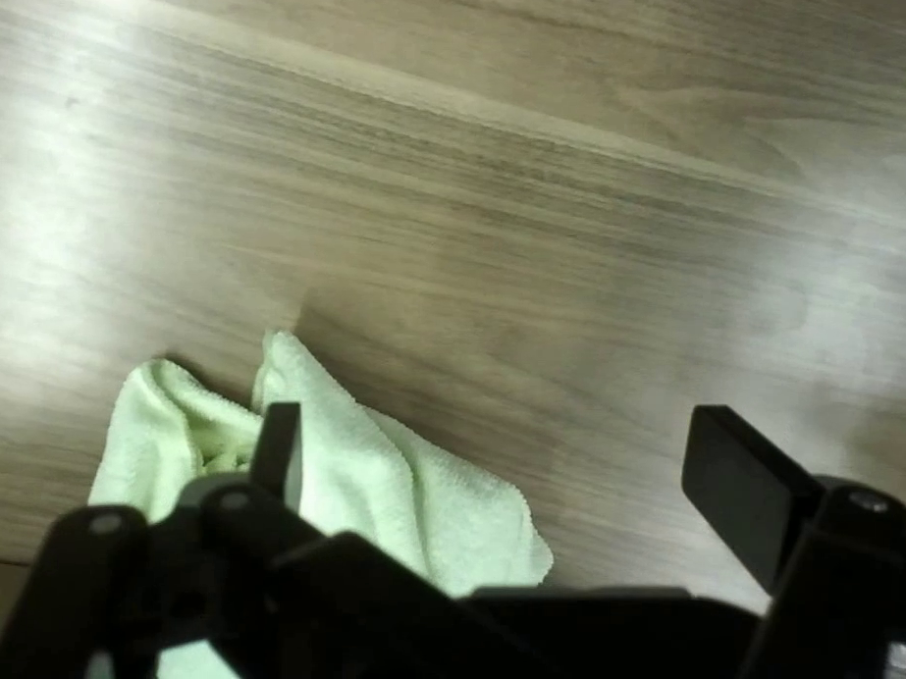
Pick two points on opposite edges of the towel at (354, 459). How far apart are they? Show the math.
Real size ≈ 17.5 cm
Endpoints: (117, 402), (526, 502)
Size in the image = √((526 − 117)² + (502 − 402)²) = 421 px
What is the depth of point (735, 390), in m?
0.34
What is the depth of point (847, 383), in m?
0.34
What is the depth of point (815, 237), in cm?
33.1
